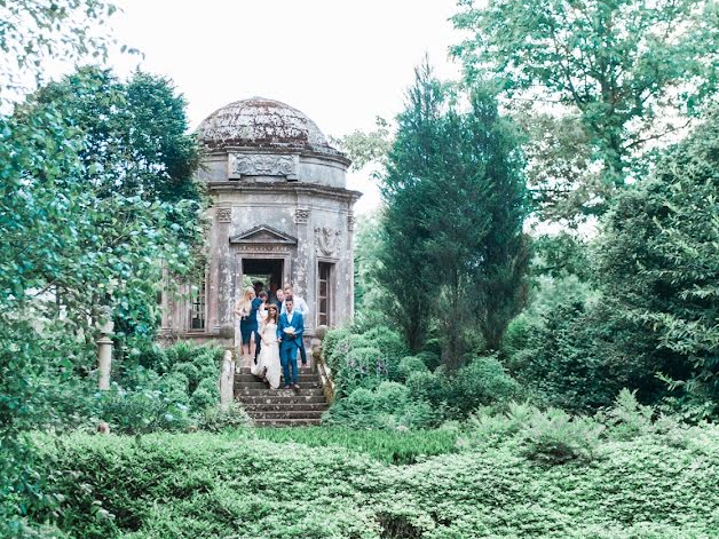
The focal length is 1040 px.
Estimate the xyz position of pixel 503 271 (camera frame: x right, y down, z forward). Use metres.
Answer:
(2.85, 0.05, 20.70)

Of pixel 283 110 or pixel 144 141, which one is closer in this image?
pixel 144 141

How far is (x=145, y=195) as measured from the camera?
2095 cm

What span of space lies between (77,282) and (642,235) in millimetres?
13047

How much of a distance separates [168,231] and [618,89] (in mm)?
21599

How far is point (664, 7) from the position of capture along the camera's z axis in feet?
85.7

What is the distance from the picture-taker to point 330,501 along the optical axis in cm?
1159

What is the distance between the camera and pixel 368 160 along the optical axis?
104 feet

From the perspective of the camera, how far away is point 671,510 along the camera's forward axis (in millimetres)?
11143

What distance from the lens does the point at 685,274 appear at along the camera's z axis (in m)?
16.2

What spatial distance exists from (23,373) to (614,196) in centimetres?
1472

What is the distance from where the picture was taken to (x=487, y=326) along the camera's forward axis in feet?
67.9

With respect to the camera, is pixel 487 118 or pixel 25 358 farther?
pixel 487 118

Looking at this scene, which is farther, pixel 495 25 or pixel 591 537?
pixel 495 25

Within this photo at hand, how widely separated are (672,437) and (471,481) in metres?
2.48

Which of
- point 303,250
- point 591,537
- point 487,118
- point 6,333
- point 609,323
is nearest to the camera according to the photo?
point 6,333

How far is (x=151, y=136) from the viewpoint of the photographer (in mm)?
21875

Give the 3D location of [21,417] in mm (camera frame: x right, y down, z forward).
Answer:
(-2108, 920, 6531)

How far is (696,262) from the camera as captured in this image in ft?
52.3

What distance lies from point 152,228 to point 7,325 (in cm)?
114

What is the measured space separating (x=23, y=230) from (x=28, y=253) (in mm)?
131

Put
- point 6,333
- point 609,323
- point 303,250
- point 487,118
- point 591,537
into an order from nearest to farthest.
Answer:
point 6,333, point 591,537, point 609,323, point 487,118, point 303,250

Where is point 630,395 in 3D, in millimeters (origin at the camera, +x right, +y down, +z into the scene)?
(3656, 1700, 14078)
